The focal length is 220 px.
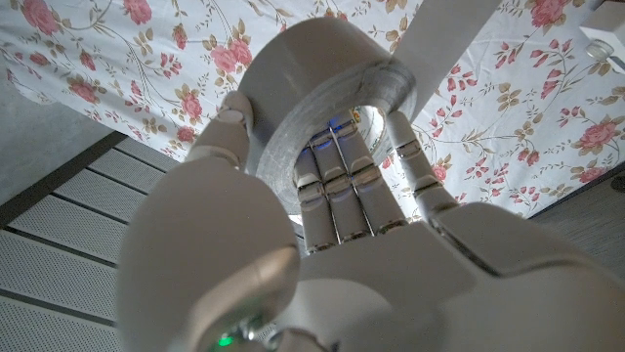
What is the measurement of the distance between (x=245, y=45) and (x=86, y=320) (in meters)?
1.093

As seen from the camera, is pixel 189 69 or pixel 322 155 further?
pixel 189 69

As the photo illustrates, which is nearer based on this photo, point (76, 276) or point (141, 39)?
point (141, 39)

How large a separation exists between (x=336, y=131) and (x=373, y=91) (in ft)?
0.083

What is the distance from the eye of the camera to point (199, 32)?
0.477 metres

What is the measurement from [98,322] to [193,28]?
1.045 metres

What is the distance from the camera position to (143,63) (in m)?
0.530

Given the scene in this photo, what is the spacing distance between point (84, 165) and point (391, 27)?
1.483 metres

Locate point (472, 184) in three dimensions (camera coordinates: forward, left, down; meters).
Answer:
(0.597, -0.438, -0.005)

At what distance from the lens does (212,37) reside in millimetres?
480

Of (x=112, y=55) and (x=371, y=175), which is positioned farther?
(x=112, y=55)

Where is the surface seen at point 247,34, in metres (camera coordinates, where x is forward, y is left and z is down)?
(0.468, 0.142, -0.301)

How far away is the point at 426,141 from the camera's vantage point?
0.549 metres

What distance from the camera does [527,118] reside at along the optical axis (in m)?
0.492

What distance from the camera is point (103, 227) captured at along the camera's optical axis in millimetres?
1014

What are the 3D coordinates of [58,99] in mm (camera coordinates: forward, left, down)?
(618, 728, -228)

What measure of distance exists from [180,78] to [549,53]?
0.803m

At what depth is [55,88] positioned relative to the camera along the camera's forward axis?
0.599 metres

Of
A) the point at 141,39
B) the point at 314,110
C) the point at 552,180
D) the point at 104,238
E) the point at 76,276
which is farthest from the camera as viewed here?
the point at 104,238

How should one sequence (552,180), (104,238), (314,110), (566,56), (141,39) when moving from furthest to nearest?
(104,238)
(552,180)
(141,39)
(566,56)
(314,110)

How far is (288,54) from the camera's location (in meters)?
0.099

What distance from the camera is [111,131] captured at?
1247mm

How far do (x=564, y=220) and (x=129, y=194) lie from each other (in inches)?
69.56
